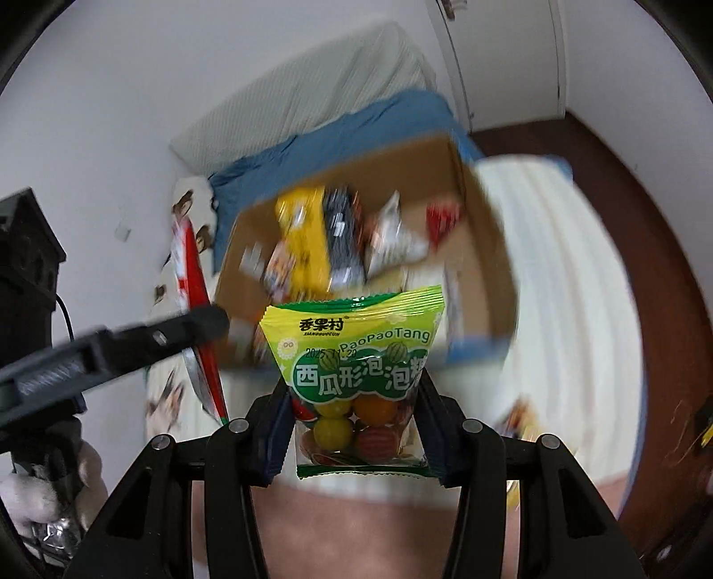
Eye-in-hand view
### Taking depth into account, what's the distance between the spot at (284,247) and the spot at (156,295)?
roughly 108.8 centimetres

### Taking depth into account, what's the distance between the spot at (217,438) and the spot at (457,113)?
roughly 190.6 centimetres

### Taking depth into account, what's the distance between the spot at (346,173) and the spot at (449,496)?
roughly 39.5 centimetres

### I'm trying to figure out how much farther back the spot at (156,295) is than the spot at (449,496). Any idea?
The spot at (156,295) sits 85.7 centimetres further back.

